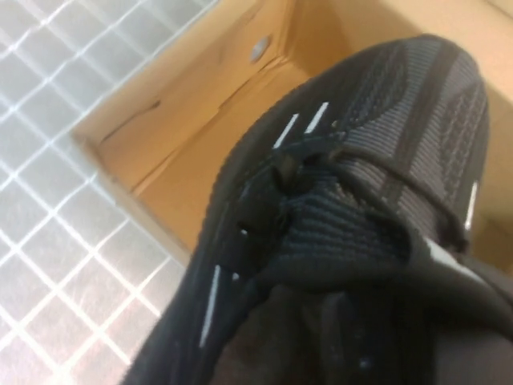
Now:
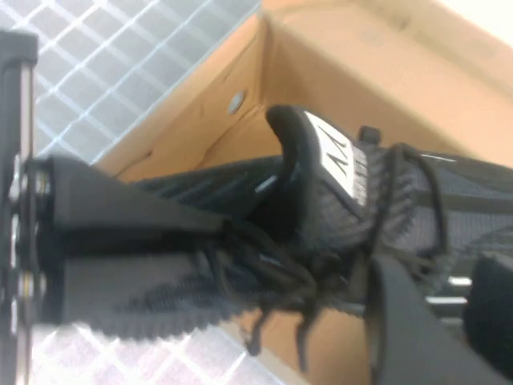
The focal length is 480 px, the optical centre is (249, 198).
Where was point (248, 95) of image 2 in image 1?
[272, 42]
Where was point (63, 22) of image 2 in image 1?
out of view
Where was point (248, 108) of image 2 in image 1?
[271, 57]
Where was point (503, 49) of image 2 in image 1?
out of view
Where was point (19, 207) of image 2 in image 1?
out of view
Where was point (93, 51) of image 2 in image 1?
out of view
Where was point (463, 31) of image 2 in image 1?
out of view
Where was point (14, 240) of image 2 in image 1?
out of view
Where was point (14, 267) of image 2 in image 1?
out of view
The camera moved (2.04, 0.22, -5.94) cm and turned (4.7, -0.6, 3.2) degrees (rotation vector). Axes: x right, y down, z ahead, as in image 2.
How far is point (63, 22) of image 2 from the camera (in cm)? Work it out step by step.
Same point in image 1: out of view, so can't triangulate
Depth by eye: about 56.6 cm
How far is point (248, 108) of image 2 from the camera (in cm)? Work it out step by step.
Same point in image 1: (271, 57)
Lens distortion: small
With the camera's turn undone = (271, 57) rotated by (-4.7, 0.6, -3.2) degrees = (269, 98)
Parallax in x = 269 - 248 = 21 px
Pixels from centre = 269 - 249 = 20 px
Depth = (focal length * move right - pixels from centre * move ahead) / parallax = (480 * 2.04 - 20 * (-5.94)) / 21 = (979.2 - (-118.8)) / 21 = 1098 / 21 = 52.3 cm
